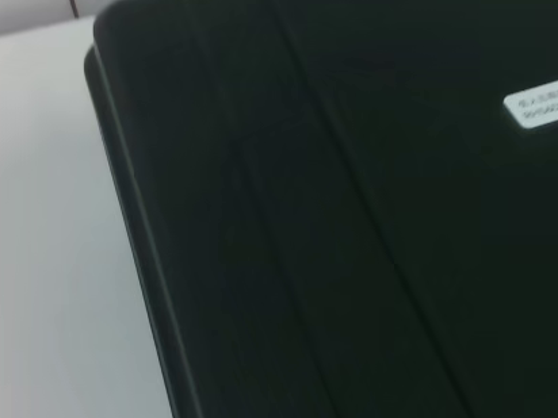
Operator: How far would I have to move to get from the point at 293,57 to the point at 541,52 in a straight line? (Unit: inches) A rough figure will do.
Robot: ~3 inches
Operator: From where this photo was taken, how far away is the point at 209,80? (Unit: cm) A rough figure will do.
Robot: ~29 centimetres
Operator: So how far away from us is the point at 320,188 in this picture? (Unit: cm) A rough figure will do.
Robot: ~26 centimetres
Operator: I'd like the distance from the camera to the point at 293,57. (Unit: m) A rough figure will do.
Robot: ~0.29 metres
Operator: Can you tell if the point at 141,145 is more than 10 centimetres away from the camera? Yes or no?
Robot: yes
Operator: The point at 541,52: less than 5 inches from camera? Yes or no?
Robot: no
